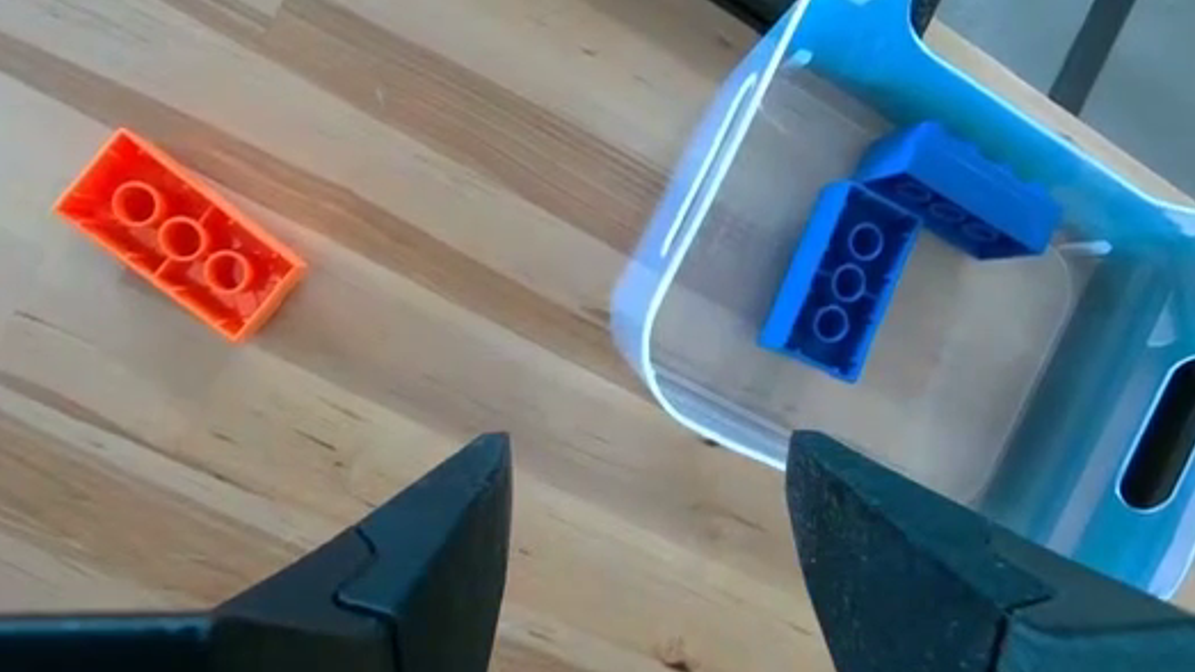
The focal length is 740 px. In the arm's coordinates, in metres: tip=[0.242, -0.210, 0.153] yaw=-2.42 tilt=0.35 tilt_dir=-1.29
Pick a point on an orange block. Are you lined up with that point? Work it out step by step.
Orange block: pixel (140, 206)
Going straight down, the gripper lands at: (546, 367)
Error right in the image ≈ -0.126 m
Error up in the image ≈ 0.052 m
Image right, in the arm's axes = (cos(yaw), sin(yaw)) = (cos(-2.42), sin(-2.42)) = (-0.751, -0.661)
Image up, in the arm's axes = (-sin(yaw), cos(yaw)) = (0.661, -0.751)
Move = error right × image right + error up × image up = -0.126 × (-0.751, -0.661) + 0.052 × (0.661, -0.751) = (0.129, 0.044) m
Target = tip + move = (0.242, -0.210) + (0.129, 0.044) = (0.371, -0.166) m
Distance to move = √(0.129² + 0.044²) = 0.136 m
Lined up (within 0.02 m)? 0.136 ≥ 0.02, so no
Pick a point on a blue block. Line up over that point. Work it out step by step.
Blue block: pixel (860, 234)
Going straight down, the gripper lands at: (546, 367)
Error right in the image ≈ 0.113 m
Error up in the image ≈ 0.048 m
Image right, in the arm's axes = (cos(yaw), sin(yaw)) = (cos(-2.42), sin(-2.42)) = (-0.751, -0.661)
Image up, in the arm's axes = (-sin(yaw), cos(yaw)) = (0.661, -0.751)
Move = error right × image right + error up × image up = 0.113 × (-0.751, -0.661) + 0.048 × (0.661, -0.751) = (-0.053, -0.111) m
Target = tip + move = (0.242, -0.210) + (-0.053, -0.111) = (0.189, -0.321) m
Distance to move = √((-0.053)² + (-0.111)²) = 0.123 m
Lined up before moving (within 0.02 m)? 0.123 ≥ 0.02, so no
